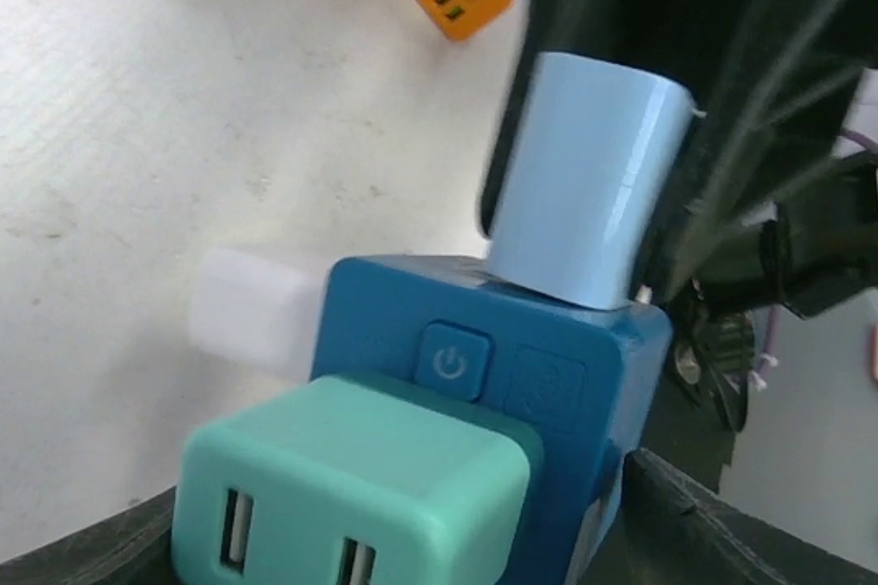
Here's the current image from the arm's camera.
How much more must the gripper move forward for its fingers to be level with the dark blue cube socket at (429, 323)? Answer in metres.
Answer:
roughly 0.007 metres
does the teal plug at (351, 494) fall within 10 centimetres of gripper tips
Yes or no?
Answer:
yes
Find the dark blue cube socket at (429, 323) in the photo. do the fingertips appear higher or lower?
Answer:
lower
